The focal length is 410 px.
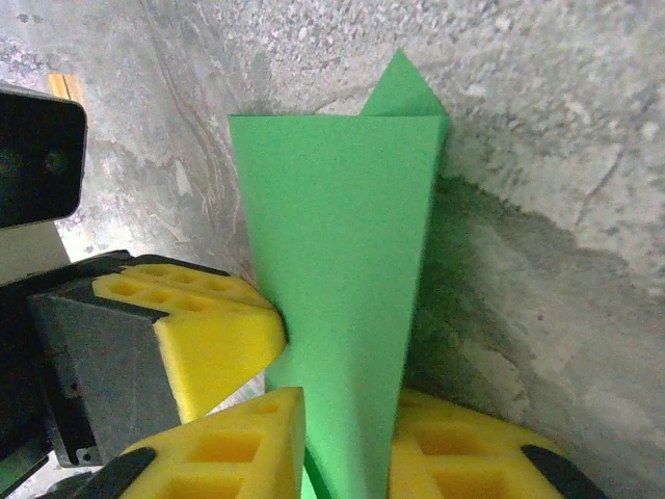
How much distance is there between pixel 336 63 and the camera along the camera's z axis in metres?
0.085

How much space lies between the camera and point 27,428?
0.132 meters

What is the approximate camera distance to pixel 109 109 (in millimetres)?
295

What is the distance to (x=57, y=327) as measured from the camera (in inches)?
4.92

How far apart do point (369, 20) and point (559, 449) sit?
3.20 inches

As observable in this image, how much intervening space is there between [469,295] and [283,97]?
2.70 inches

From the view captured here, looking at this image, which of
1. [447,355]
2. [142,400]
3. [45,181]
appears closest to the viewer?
[447,355]

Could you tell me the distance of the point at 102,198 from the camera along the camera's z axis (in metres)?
0.448

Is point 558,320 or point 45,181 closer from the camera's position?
point 558,320

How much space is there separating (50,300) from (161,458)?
0.085 m

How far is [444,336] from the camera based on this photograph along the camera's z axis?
0.080 metres

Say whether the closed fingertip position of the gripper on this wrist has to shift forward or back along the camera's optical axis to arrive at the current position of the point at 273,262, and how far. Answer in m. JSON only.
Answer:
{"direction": "forward", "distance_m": 0.033}

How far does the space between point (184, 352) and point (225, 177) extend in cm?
6.6

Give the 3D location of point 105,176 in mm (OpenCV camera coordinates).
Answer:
(-223, -72, 394)

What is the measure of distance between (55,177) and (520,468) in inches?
6.42

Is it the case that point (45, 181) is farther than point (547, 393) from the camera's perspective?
Yes

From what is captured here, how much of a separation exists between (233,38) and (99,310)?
0.288 feet

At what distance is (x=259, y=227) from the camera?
130 millimetres

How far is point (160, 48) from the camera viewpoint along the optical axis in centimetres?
17.1

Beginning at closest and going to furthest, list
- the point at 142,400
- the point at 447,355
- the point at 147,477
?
the point at 147,477 → the point at 447,355 → the point at 142,400

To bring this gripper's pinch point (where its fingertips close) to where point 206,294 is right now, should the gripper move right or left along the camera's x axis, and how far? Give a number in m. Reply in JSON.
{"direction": "left", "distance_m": 0.044}

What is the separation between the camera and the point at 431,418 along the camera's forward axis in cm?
7.3

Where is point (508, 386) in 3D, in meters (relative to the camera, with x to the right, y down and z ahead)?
(0.031, 0.024, 0.071)

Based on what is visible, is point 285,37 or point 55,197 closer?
point 285,37

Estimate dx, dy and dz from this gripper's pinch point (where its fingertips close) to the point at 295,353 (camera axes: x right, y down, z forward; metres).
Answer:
(-0.013, -0.003, 0.033)

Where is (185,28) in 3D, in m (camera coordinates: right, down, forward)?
(-0.053, -0.080, 0.145)

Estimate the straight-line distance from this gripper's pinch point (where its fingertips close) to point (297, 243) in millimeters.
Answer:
41
